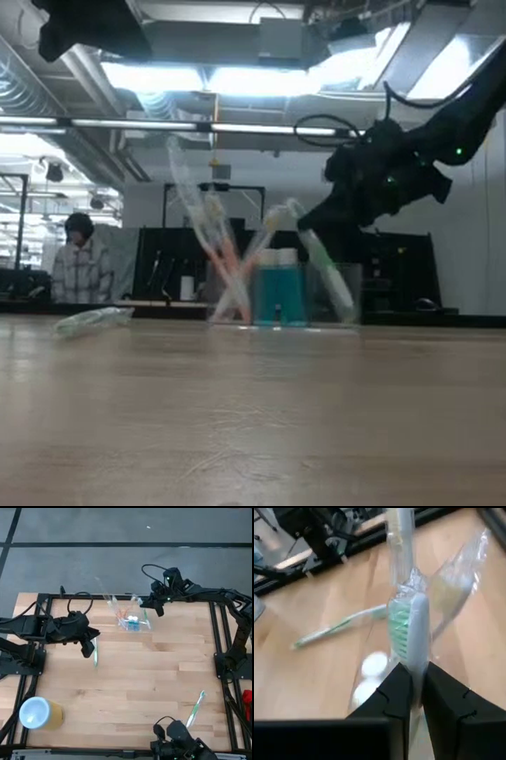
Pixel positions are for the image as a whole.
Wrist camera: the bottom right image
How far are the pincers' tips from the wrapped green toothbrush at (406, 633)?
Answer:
About 2.3 centimeters from the wrapped green toothbrush at (406, 633).
